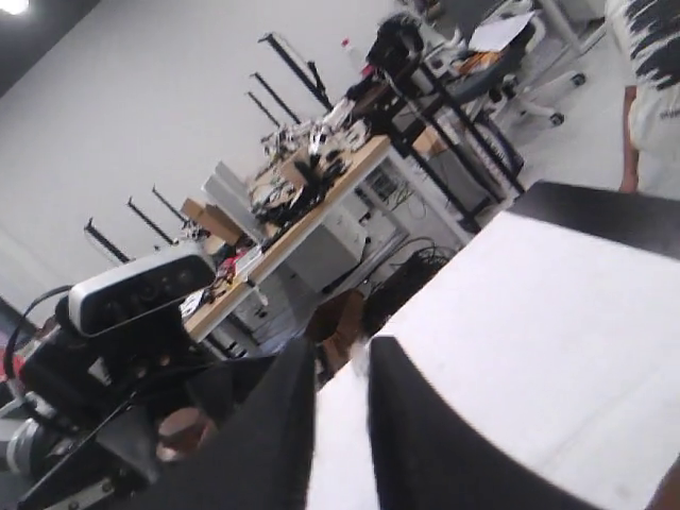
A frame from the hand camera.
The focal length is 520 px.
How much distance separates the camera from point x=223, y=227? 2.283 m from the camera.
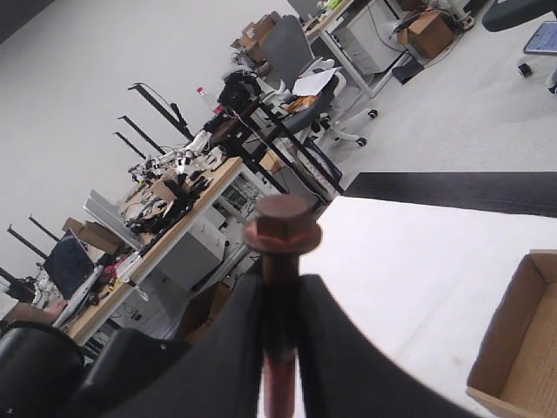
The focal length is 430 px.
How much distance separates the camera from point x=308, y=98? 3.122 m from the camera.
